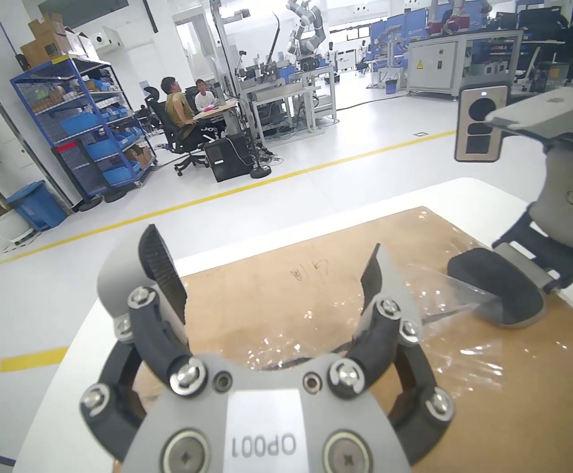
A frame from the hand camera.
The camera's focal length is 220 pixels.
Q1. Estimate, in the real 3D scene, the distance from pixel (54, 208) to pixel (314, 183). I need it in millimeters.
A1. 3299 mm

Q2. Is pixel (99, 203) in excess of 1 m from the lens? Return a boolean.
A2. true

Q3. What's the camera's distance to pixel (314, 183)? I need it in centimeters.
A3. 205.0 cm

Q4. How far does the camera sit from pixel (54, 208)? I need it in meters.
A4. 2.618 m

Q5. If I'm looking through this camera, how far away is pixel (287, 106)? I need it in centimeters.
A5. 353.6 cm

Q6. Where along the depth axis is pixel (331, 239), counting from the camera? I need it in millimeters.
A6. 229 mm

